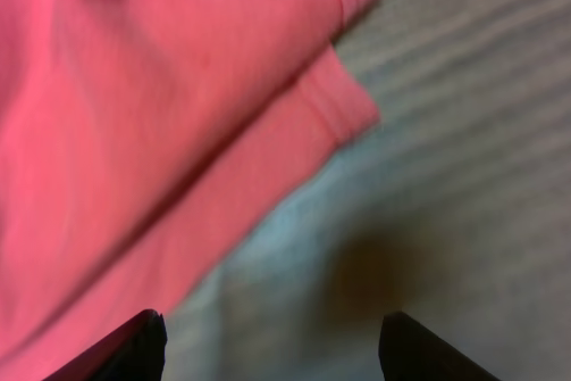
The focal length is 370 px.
What's the horizontal offset of the red cloth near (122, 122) from the tool tip in this view?
1) 5.9 cm left
2) 5.9 cm right
1)
How far in front of the tool tip does the red cloth sit along the gripper's pointing direction, ignoring sideways offset?
1) 15.0 cm
2) 22.0 cm
3) 7.0 cm
4) 10.3 cm
3)
